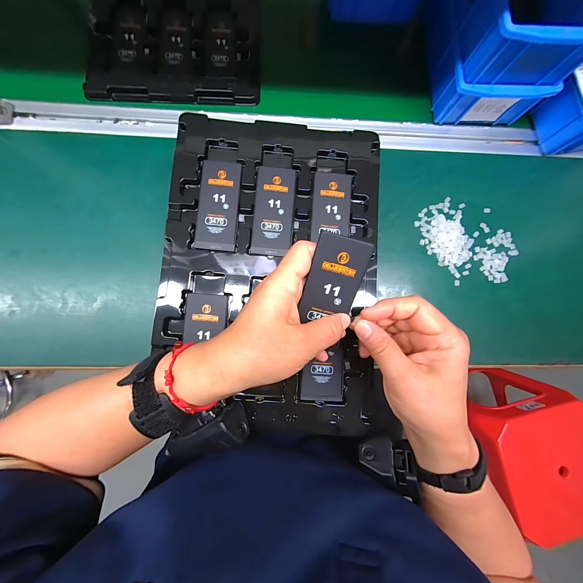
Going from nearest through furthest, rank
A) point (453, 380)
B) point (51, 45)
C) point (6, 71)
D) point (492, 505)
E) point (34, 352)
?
point (453, 380) → point (492, 505) → point (34, 352) → point (6, 71) → point (51, 45)

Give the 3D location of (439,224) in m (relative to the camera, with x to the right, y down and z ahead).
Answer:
(0.199, -0.090, 0.338)

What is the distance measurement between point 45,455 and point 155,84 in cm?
42.8

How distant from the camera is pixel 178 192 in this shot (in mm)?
271

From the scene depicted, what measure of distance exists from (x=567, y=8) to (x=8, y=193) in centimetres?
69.0

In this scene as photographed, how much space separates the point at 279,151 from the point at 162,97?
20.3 cm

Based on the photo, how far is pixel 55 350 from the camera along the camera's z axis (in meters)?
0.29

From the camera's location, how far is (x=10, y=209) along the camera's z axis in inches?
12.21

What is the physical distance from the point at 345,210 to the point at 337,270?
0.12 meters

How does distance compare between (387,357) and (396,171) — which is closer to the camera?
(387,357)

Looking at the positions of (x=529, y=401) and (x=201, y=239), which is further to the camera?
(x=529, y=401)

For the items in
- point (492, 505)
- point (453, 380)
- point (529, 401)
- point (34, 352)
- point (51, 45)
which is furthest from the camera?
point (529, 401)

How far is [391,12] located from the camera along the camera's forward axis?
0.35 metres

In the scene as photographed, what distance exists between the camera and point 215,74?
342 millimetres

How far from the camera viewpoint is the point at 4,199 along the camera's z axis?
1.024ft

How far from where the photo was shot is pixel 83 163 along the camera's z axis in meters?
0.32

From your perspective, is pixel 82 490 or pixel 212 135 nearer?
pixel 82 490

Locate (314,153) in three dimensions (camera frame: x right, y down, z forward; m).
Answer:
(0.026, -0.156, 0.284)

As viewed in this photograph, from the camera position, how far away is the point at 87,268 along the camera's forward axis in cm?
30.8

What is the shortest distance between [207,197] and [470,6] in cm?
37.2

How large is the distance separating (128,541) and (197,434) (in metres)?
0.07

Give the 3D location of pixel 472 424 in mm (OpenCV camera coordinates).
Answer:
(440, 323, 611)

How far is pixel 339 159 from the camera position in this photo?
288mm
